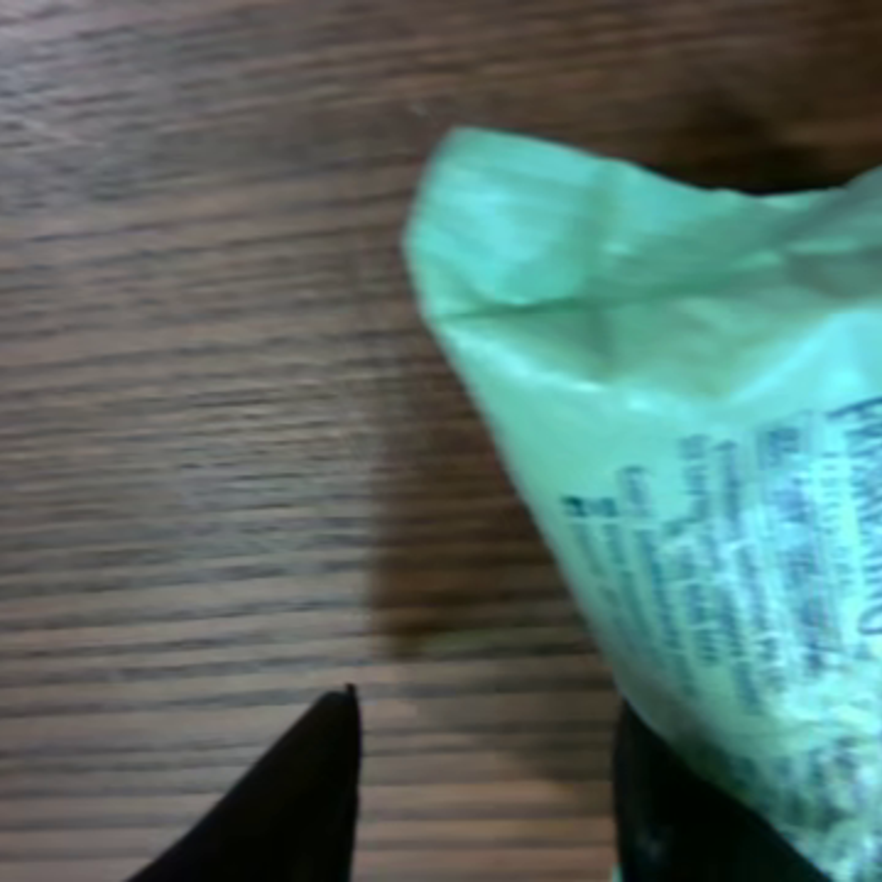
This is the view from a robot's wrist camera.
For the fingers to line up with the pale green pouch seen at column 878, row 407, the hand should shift 3.0cm right.
